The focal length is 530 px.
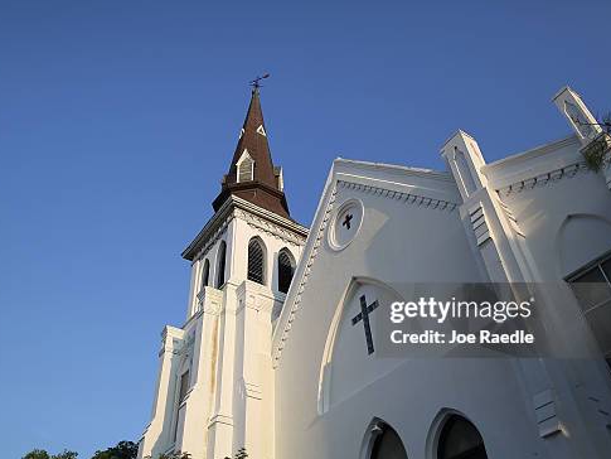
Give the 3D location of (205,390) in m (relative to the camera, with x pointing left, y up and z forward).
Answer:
(3.02, -4.87, 16.00)

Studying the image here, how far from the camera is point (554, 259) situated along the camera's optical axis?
9.24m

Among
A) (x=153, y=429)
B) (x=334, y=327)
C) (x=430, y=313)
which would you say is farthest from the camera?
(x=153, y=429)

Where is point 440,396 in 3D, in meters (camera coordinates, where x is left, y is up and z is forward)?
(-2.56, -3.17, 10.03)

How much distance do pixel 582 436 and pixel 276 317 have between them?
11.9 meters

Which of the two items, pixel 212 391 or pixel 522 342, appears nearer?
pixel 522 342

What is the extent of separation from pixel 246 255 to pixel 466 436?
1279 centimetres

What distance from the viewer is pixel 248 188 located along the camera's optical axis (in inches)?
1028

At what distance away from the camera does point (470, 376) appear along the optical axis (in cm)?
962

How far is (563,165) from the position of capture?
9874 millimetres

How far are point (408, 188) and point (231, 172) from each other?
57.0ft

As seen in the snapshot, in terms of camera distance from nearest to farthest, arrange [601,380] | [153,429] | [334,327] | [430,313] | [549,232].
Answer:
[601,380]
[549,232]
[430,313]
[334,327]
[153,429]

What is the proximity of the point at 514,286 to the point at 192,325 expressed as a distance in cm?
1312

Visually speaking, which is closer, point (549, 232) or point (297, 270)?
point (549, 232)

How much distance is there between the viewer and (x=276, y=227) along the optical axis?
23253 millimetres

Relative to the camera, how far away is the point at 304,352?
1476 cm

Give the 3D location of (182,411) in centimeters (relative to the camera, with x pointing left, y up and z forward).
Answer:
(365, -539, 1563)

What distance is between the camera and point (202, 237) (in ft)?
78.2

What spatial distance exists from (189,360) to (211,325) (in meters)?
1.82

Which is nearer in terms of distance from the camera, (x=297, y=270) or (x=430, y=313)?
(x=430, y=313)

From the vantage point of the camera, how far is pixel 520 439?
831 centimetres

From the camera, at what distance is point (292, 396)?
14.4m

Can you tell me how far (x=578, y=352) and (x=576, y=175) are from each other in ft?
10.7
